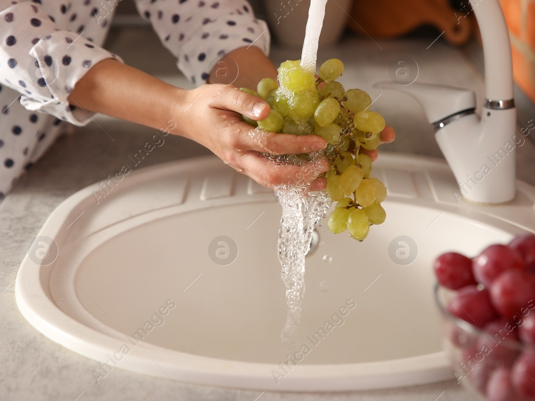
Operator: What is the true 3D distance from the bunch of green grapes at (339, 134) to the sink basin at (227, 283)?
Robot: Roughly 0.186 m.
